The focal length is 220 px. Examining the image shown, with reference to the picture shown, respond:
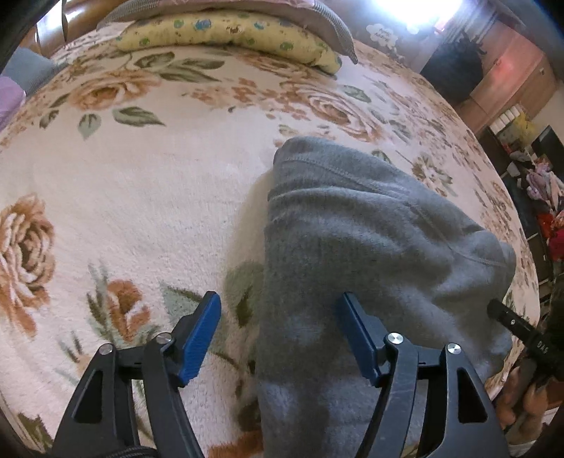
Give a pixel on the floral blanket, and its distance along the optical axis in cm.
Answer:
(141,169), 15.7 cm

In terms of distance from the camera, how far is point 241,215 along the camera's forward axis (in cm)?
16.7

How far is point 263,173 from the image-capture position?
19.3 centimetres

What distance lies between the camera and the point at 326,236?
0.399ft

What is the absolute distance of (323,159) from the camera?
15.2 cm

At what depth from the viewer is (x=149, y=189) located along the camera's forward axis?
152mm

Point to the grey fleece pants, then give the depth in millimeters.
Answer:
(356, 247), 119 millimeters

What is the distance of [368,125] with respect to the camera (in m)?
0.300

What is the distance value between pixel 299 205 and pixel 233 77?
272mm

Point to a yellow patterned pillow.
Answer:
[226,35]

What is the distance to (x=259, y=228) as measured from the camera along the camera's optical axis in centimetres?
16.7

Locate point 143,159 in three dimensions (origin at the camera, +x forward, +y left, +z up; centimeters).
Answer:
(16.2, 12.6, 7.4)

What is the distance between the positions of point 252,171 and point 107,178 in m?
0.138

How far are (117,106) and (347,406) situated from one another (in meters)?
0.369

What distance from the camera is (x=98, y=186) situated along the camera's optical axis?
0.137 m

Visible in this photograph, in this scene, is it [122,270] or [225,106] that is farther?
[225,106]

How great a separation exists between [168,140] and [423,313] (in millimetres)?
258

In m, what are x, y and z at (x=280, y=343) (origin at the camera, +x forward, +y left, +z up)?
(0.103, -0.001, -0.054)

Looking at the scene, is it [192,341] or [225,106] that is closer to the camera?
[192,341]

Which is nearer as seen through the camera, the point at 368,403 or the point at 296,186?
the point at 368,403
